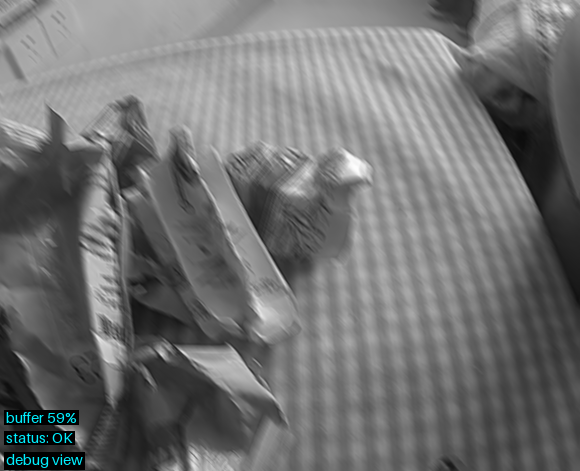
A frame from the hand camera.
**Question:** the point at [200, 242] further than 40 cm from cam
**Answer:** Nope.

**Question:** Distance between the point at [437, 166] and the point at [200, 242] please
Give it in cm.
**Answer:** Roughly 15.5 cm.

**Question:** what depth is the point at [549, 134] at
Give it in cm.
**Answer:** Roughly 32.9 cm.

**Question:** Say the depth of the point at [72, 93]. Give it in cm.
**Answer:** Roughly 38.9 cm.

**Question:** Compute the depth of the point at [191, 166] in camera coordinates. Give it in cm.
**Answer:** Roughly 21.3 cm.

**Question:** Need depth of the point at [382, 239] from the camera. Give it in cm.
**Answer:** Roughly 25.4 cm.

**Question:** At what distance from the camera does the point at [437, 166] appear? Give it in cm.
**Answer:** Roughly 28.6 cm.

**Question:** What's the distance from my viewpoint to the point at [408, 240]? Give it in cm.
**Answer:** Roughly 25.3 cm.

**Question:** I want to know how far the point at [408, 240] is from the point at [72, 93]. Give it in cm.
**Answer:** Roughly 30.8 cm.

